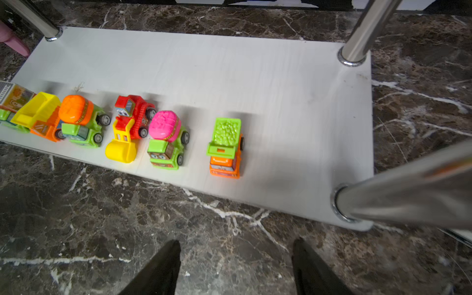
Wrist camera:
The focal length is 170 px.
How far forward must the end effector still travel before its fingertips draw even with the green-and-orange vehicle at (x=227, y=144)? No need to be exact.
7 cm
Using the camera on the wrist, should the hand be nudged up or down to point right at the green-and-orange vehicle at (x=227, y=144)?
Up
